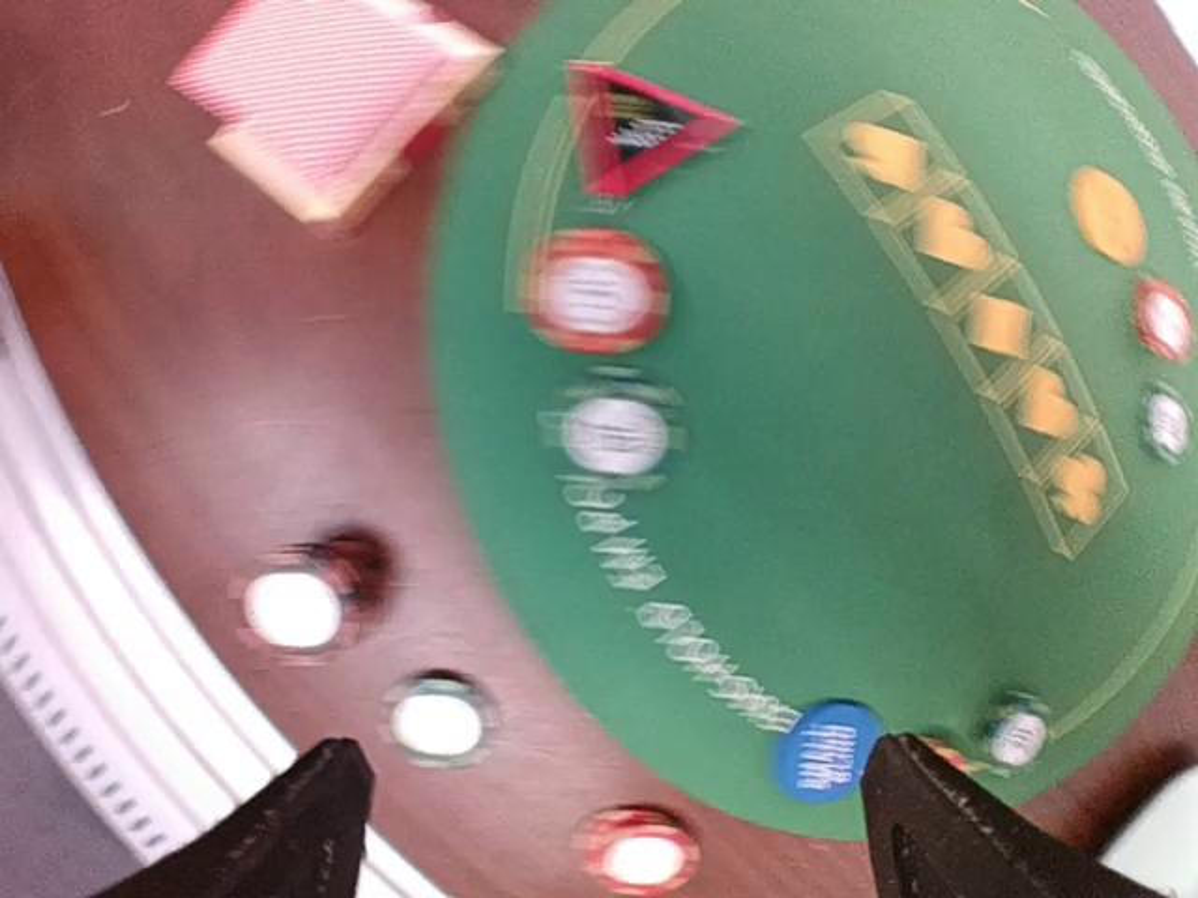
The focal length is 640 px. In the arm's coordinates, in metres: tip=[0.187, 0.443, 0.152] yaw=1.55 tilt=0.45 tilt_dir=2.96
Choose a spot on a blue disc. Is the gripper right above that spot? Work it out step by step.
Blue disc: pixel (820, 758)
Spot straight below the gripper: (587, 604)
Gap right in the image ≈ 0.096 m
Gap up in the image ≈ -0.074 m
Image right, in the arm's axes = (cos(yaw), sin(yaw)) = (cos(1.55), sin(1.55)) = (0.021, 1.000)
Image up, in the arm's axes = (-sin(yaw), cos(yaw)) = (-1.000, 0.021)
Move = gap right × image right + gap up × image up = 0.096 × (0.021, 1.000) + (-0.074) × (-1.000, 0.021) = (0.076, 0.094) m
Target = tip + move = (0.187, 0.443) + (0.076, 0.094) = (0.263, 0.537) m
Length of the move = √(0.076² + 0.094²) = 0.121 m
Lined up (within 0.02 m)? 0.121 ≥ 0.02, so no
